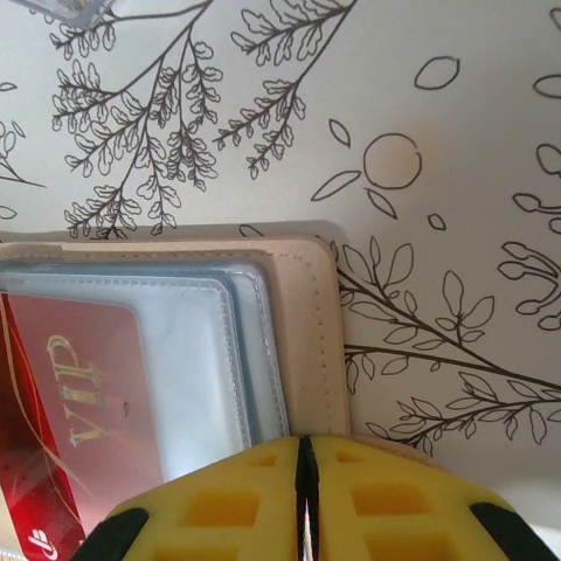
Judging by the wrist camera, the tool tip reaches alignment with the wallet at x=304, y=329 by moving up.
